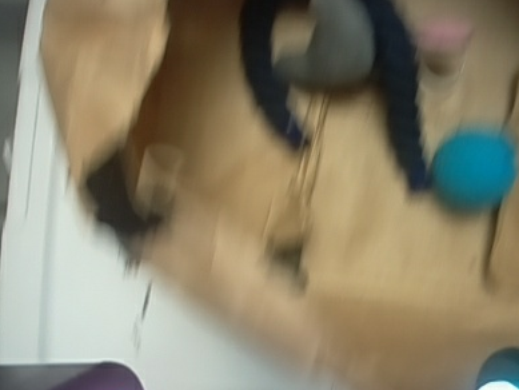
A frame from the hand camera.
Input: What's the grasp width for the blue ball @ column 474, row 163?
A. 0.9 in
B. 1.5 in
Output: B.
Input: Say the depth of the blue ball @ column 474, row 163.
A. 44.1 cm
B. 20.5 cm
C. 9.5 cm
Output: B.
